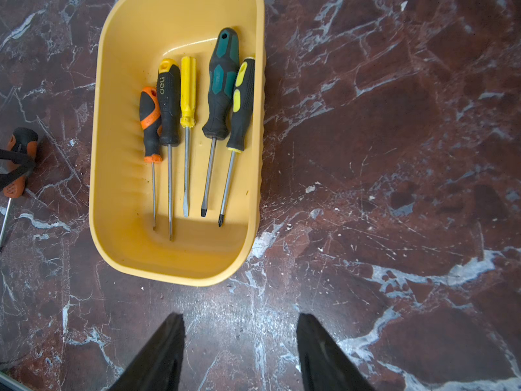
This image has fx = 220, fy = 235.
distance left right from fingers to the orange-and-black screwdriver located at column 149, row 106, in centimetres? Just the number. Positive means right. -10.2
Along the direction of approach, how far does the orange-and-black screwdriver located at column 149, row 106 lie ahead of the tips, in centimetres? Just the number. 19.6
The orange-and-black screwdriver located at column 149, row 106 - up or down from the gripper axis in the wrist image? up
